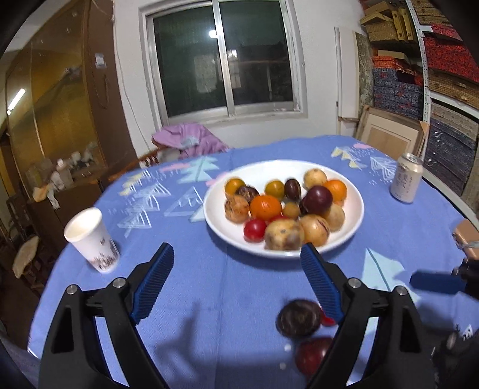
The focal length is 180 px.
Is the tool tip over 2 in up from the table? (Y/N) Y
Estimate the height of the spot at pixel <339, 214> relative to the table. about 1.4 in
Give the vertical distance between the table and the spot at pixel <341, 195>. about 1.5 in
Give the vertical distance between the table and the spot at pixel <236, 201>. about 1.7 in
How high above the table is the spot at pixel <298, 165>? about 1.1 in
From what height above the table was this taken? about 7.7 in
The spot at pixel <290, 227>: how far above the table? about 2.1 in
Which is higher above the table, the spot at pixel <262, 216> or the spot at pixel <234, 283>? the spot at pixel <262, 216>
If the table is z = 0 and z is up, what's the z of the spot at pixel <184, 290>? about 0.0 in
